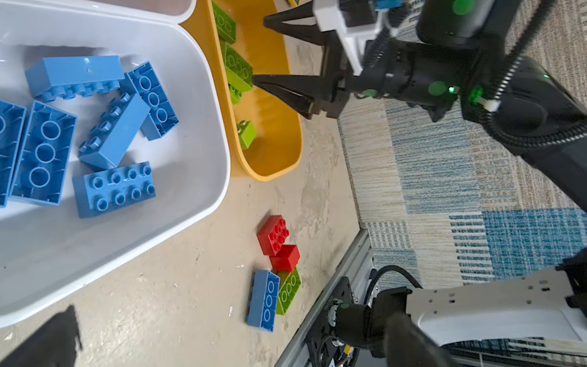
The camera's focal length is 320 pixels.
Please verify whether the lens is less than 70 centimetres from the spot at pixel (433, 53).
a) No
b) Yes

b

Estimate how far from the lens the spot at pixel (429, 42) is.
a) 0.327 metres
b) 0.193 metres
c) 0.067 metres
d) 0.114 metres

a

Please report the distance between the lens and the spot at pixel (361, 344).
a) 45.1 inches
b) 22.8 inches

b

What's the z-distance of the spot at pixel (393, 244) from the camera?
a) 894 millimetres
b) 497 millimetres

a

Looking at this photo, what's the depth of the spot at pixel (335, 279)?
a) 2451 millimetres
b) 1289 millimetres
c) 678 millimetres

c

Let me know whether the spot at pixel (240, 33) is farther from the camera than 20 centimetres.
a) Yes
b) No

a

